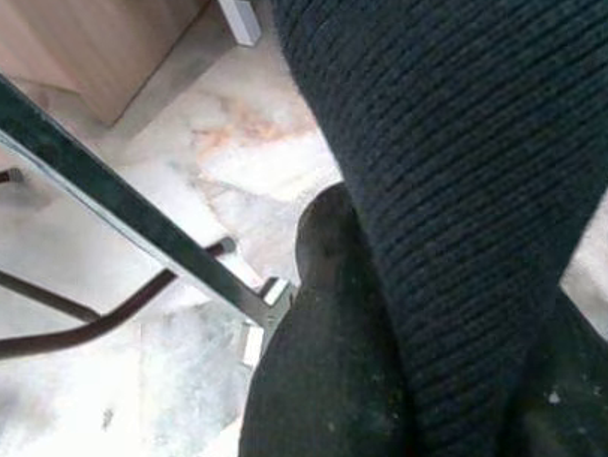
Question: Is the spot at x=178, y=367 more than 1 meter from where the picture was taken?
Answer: no

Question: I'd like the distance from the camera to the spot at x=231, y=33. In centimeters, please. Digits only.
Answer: 119.2

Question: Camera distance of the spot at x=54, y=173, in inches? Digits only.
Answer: 12.1

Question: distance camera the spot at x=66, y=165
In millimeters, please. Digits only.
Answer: 312

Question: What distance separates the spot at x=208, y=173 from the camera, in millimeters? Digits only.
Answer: 1026

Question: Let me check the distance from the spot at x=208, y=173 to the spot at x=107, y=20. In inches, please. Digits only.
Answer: 12.0

